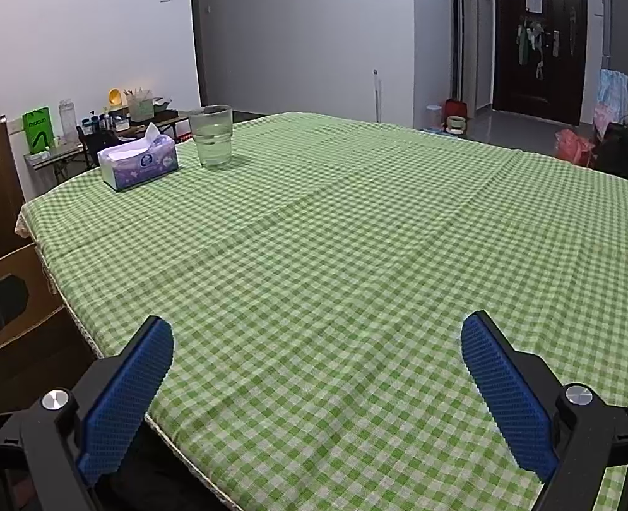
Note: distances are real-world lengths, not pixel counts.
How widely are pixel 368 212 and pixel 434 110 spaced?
9.633ft

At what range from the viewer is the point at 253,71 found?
3744mm

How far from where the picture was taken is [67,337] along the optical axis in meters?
0.426

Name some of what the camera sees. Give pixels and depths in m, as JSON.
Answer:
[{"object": "green checked cloth", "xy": [384, 246], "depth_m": 0.451}]

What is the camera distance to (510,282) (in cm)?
37.2

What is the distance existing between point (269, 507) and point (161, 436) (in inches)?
4.20

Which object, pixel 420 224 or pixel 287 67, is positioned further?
pixel 287 67

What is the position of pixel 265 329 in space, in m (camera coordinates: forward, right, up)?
(0.344, -0.043, -0.067)

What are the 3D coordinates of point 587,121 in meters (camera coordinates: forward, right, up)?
(3.655, 3.331, 1.515)

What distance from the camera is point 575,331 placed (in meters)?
0.299

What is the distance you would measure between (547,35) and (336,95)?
2849 mm

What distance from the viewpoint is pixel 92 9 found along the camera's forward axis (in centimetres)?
192.7

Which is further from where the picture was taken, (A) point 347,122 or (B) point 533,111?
(B) point 533,111

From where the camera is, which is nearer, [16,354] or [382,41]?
[16,354]

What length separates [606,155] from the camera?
1.544 meters

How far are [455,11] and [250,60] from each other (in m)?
2.202

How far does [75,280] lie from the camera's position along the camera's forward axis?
1.327 ft

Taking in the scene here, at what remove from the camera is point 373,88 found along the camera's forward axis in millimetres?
3000
